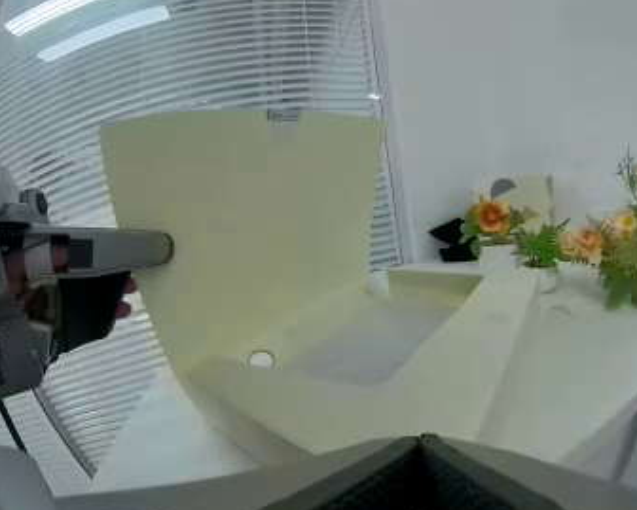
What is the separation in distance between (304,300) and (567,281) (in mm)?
379

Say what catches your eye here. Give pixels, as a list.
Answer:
- small round stud (262, 361)

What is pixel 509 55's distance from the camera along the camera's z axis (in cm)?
50.1

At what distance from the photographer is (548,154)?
1.502 feet

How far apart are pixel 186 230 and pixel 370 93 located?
0.590 m

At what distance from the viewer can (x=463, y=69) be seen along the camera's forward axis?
0.608 m

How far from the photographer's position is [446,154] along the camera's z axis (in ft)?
2.122

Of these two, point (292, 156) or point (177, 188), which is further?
point (292, 156)

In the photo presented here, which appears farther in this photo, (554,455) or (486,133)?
(486,133)

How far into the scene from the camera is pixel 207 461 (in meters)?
0.218

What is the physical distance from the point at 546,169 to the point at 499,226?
0.261 meters

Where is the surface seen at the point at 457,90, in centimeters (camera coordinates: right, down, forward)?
(31.5, -42.7, 61.9)

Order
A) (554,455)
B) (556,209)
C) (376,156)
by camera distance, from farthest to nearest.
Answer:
(556,209) > (376,156) > (554,455)

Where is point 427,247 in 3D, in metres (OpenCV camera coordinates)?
(0.267, -0.023, 0.682)

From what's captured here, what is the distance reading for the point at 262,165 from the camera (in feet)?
0.899

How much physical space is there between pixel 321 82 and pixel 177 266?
2.004 ft

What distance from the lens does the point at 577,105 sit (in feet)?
1.220

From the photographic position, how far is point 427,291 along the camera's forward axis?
0.372 meters
